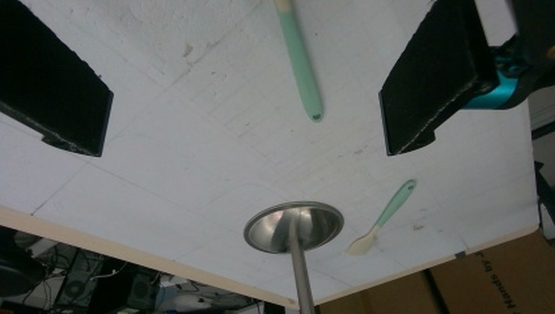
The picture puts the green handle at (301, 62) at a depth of 22 centimetres.
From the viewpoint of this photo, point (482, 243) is 56 centimetres away.
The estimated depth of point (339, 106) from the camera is 26 centimetres.
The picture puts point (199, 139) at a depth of 27 centimetres.
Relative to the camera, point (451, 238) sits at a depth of 51 centimetres.
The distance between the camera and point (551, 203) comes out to 39 centimetres.
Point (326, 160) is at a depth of 32 centimetres.
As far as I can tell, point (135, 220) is 36 centimetres from the camera.
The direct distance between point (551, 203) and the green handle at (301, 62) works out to 42 centimetres.
